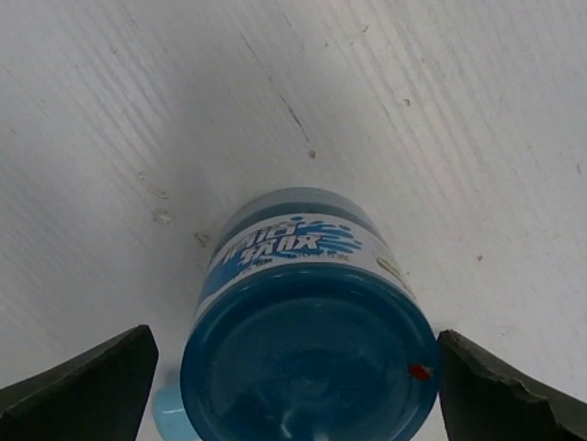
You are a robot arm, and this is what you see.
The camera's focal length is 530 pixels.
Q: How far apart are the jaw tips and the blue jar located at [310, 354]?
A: roughly 3 centimeters
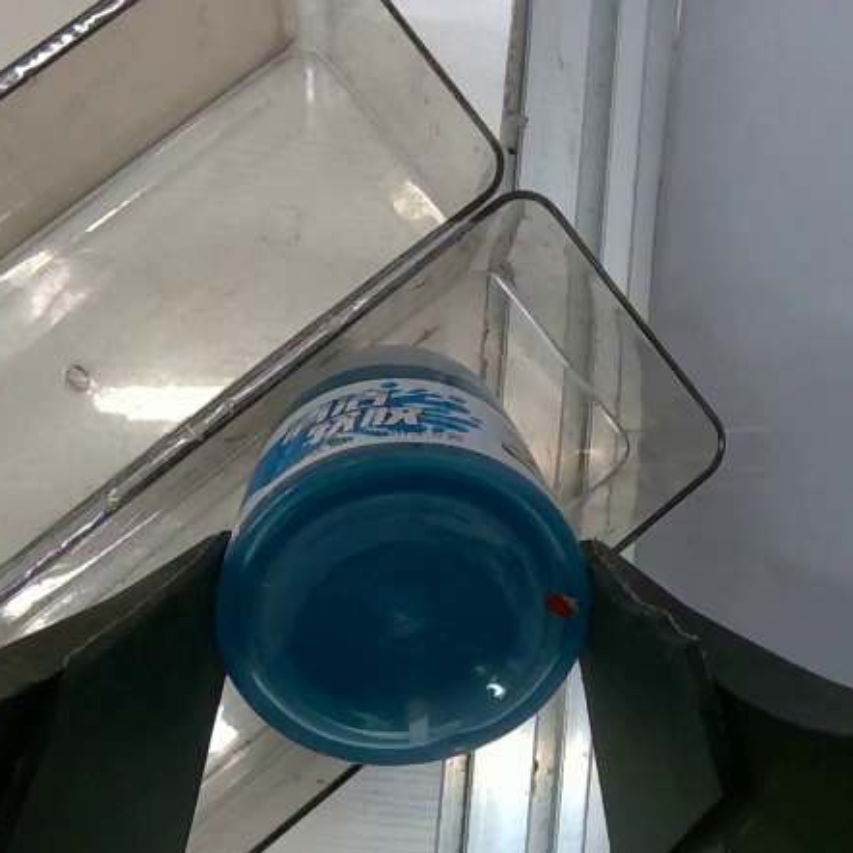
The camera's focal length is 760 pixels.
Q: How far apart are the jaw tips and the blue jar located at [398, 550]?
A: roughly 3 centimeters
